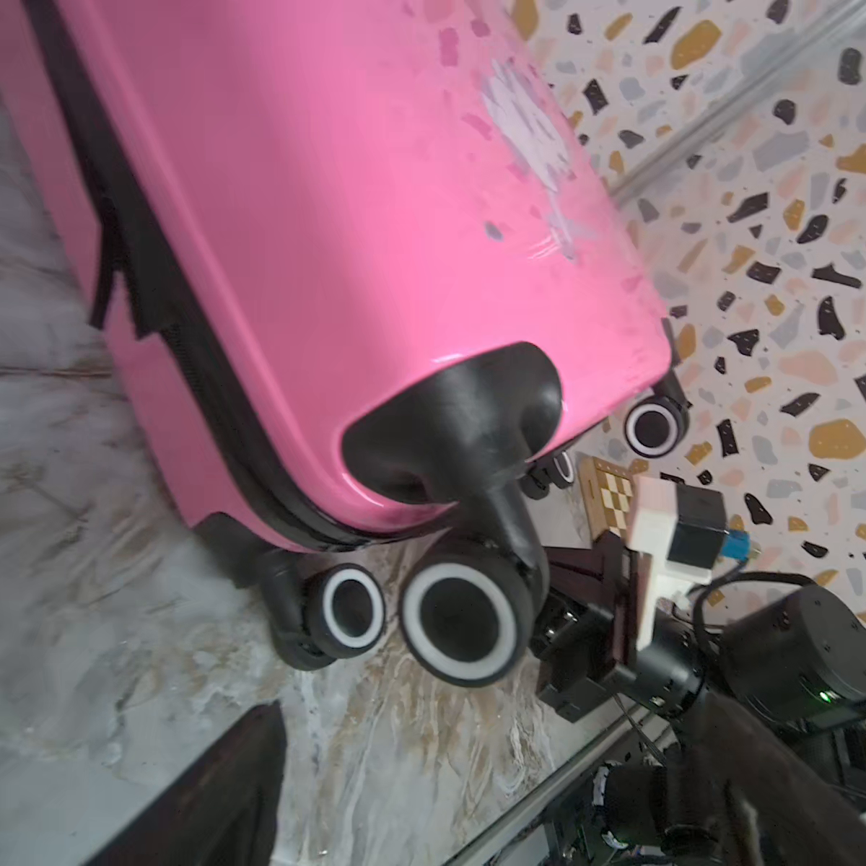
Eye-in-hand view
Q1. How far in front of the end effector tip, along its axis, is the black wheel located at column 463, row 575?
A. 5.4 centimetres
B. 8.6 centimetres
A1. B

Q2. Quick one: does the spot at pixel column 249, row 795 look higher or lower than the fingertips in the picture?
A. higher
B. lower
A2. B

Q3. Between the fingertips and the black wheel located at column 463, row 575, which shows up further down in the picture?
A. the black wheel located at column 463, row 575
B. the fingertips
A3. B

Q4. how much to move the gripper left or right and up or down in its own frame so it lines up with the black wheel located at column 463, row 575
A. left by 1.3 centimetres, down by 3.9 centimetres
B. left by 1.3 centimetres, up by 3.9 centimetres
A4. A

